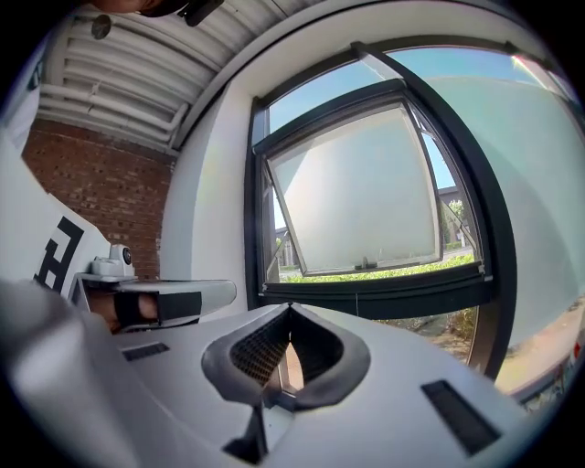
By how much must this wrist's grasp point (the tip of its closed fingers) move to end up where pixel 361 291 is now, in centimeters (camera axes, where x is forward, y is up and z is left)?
(25.7, -10.8, -21.0)

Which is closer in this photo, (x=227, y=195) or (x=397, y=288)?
(x=397, y=288)

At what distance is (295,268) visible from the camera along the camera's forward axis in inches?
35.50

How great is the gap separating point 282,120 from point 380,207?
0.88 metres

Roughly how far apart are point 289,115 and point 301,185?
0.57 m

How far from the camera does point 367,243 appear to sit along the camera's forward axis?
26.02 inches

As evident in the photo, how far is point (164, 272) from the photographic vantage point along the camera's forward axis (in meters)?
0.59

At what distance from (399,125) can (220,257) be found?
989 millimetres

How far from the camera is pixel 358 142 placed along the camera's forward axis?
553 mm

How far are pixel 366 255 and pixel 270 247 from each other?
51.5 cm

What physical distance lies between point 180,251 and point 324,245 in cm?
71.8

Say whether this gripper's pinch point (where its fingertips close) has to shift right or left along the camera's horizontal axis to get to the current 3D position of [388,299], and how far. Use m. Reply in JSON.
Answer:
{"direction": "right", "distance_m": 0.282}

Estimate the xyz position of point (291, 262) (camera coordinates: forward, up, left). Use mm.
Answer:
(895, -176, 6)

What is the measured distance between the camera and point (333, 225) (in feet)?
2.39

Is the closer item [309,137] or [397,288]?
[397,288]

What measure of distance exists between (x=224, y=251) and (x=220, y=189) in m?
0.28

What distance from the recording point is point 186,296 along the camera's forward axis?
87 mm

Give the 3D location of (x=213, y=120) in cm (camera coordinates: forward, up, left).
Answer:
(57.0, 64.4, 43.6)

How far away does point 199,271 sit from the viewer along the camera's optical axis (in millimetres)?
430

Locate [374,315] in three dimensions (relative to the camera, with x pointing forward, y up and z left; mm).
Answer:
(342, -238, -245)

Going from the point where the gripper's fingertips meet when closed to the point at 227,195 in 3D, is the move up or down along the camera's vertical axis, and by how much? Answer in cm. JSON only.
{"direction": "up", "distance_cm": 24.3}

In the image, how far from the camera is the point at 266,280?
596 millimetres

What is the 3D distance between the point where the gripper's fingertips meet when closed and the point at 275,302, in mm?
489

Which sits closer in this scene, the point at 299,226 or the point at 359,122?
the point at 359,122

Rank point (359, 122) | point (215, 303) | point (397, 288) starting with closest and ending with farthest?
point (215, 303) → point (397, 288) → point (359, 122)

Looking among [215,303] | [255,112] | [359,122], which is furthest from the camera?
[255,112]

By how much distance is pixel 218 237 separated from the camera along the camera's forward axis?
1.726ft
